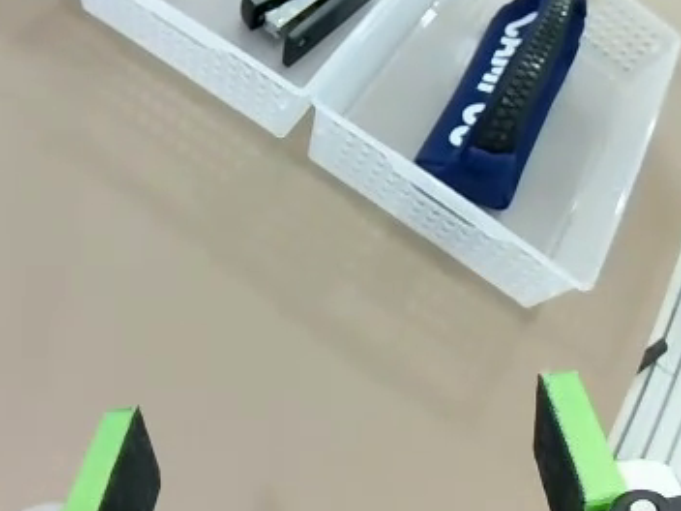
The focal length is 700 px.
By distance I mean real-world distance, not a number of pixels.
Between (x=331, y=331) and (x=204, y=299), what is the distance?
0.278 feet

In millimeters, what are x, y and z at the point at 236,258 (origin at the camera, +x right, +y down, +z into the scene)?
(-67, 2, 456)

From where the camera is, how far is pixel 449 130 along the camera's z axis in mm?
512

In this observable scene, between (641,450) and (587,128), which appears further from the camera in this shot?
(641,450)

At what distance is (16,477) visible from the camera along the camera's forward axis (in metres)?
0.37

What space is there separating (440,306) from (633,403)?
0.30 m

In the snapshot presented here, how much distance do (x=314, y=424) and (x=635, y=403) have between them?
37.7 cm

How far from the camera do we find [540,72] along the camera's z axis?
0.46 meters

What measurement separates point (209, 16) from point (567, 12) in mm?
280

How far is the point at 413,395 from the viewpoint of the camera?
450mm

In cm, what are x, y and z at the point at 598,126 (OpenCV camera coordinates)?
(22.6, -10.9, 57.7)

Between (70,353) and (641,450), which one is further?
(641,450)

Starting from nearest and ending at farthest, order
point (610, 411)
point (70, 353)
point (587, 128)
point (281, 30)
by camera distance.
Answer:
point (70, 353)
point (610, 411)
point (281, 30)
point (587, 128)

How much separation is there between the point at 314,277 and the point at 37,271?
0.593 ft

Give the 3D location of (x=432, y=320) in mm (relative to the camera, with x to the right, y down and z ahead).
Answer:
(63, 44, 474)

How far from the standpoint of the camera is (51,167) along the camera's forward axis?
44.7 centimetres

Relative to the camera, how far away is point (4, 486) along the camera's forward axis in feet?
1.20

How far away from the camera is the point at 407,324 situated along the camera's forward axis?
468 mm

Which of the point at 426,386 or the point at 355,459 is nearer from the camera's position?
the point at 355,459

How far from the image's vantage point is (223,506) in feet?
1.30

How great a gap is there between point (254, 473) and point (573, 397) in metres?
0.31

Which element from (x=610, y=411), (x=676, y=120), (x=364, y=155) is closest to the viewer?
(x=364, y=155)

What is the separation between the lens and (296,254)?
467 mm
